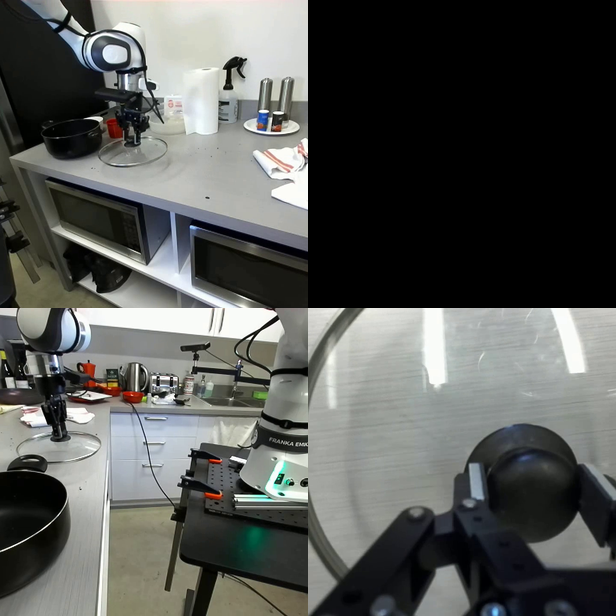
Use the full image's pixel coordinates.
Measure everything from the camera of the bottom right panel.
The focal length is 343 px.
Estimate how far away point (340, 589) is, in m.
0.085
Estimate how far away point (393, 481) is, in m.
0.270
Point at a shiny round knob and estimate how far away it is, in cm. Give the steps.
Pixel: (534, 508)
Edge pixels: (505, 427), (557, 534)
Apparent span = sqrt((557 - 505)^2 + (534 - 427)^2) = 119 px
Real span: about 5.7 cm
Depth = focal length * real span / apparent span = 343 * 5.7 / 119 = 16.4 cm
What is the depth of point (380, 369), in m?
0.250
